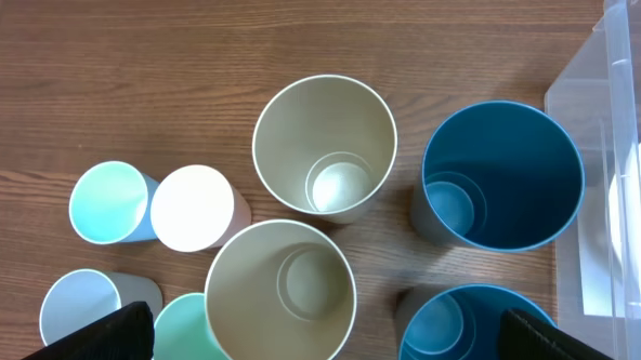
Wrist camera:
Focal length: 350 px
Determine the axial distance between the fingertips and the cup at (325, 129). [metres] Roughly is fine. Just the number. 0.23
